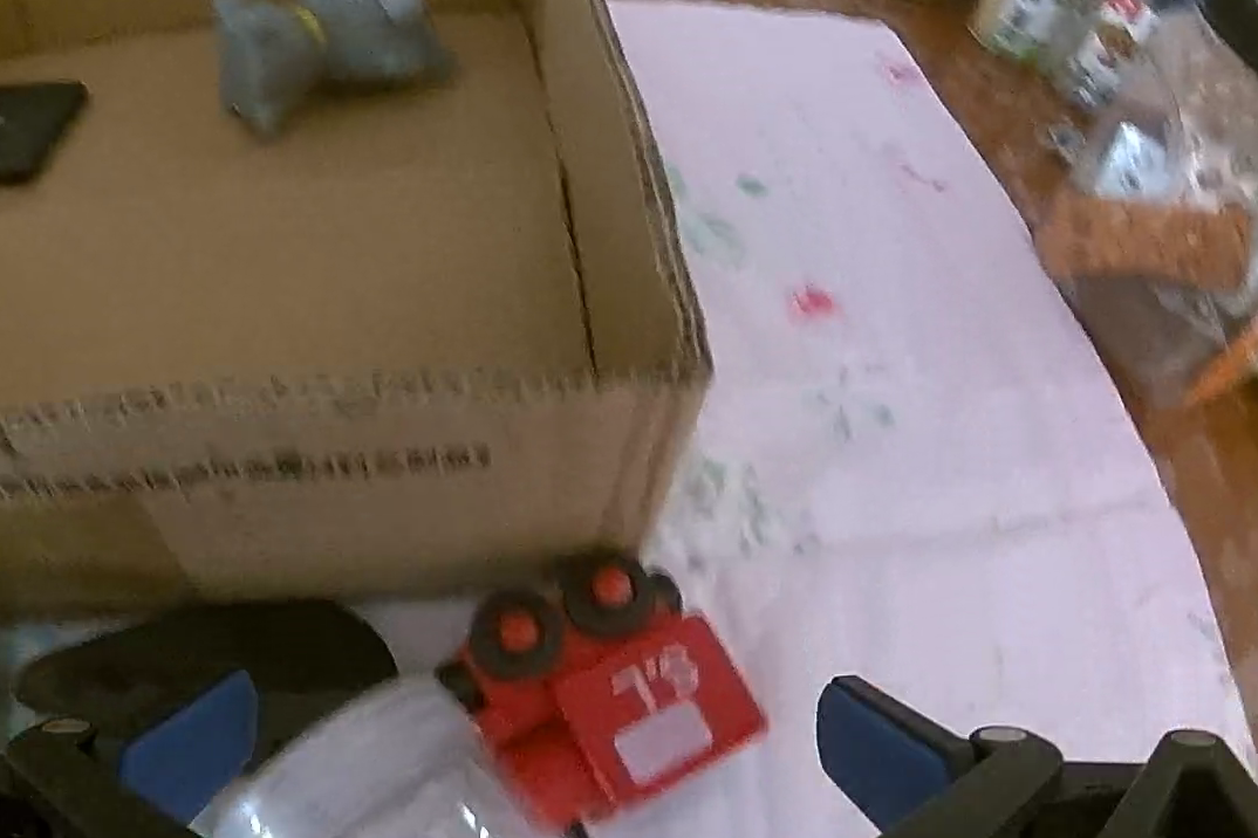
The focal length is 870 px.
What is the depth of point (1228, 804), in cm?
6.3
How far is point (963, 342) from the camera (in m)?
0.256
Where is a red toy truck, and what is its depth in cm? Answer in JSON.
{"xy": [604, 694], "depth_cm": 16.0}
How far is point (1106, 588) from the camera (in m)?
0.215
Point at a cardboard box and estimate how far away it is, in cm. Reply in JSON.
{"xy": [396, 345], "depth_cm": 21.5}
